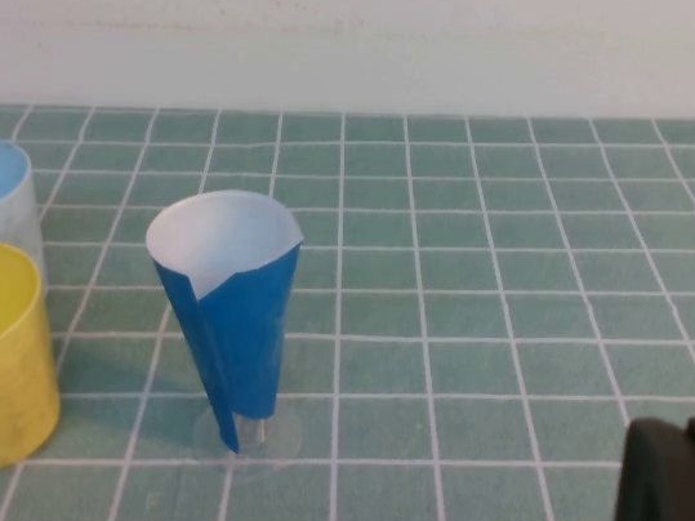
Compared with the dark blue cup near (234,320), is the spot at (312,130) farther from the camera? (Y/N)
Y.
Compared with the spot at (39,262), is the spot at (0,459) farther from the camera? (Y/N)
N.
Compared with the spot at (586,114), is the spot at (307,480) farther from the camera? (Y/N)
N.
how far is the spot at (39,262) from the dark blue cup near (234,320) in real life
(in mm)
176
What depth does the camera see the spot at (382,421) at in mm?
367
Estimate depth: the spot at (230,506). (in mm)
332
